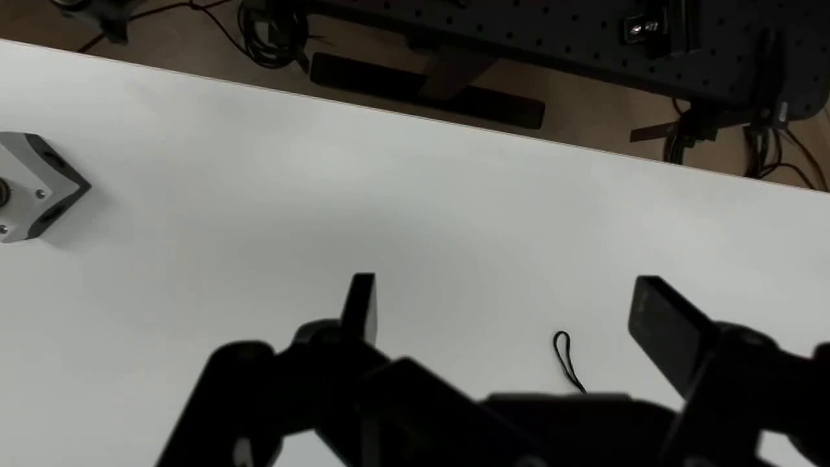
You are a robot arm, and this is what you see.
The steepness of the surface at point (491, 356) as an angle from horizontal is 0 deg.
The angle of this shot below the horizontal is 81 deg.
